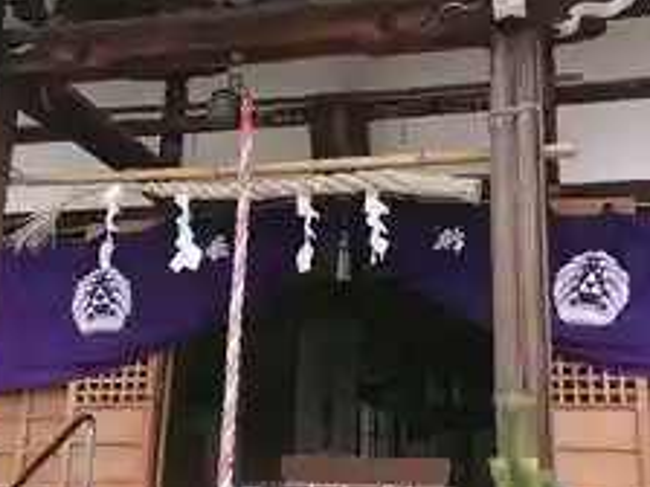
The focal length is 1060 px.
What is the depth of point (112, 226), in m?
4.79
